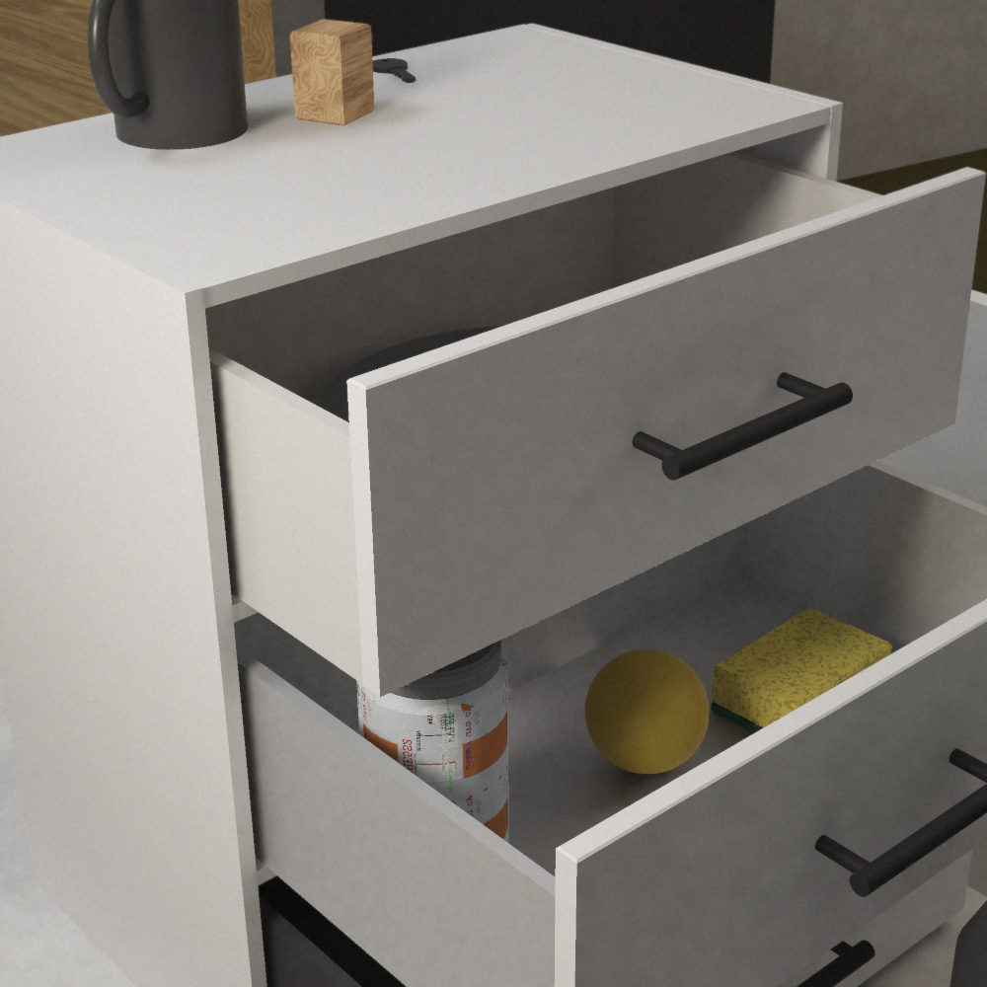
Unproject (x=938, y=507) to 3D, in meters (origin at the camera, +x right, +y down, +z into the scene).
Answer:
(0.250, 0.008, 1.002)

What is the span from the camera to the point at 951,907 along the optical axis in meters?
1.089

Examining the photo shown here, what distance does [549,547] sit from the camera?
2.608ft

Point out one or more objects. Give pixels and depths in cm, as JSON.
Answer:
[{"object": "block", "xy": [333, 71], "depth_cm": 95.1}, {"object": "key", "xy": [394, 68], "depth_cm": 106.0}]

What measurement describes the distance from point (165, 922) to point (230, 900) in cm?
9.8

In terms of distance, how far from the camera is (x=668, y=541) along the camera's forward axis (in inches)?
33.53

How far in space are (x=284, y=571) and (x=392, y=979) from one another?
0.362 metres

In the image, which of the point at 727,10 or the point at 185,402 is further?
the point at 727,10

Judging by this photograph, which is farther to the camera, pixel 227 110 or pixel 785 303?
pixel 227 110

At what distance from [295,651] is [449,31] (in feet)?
8.771

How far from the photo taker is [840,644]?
1.019 m

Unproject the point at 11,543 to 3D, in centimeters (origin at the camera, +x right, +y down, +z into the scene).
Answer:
(-26.8, 2.8, 99.0)

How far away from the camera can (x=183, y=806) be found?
922 mm

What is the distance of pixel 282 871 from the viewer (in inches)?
35.07

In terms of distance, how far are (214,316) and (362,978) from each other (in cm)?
39.9

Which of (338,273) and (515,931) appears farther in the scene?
(338,273)

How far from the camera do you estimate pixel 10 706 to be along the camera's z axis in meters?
1.077

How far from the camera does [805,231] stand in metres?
0.841
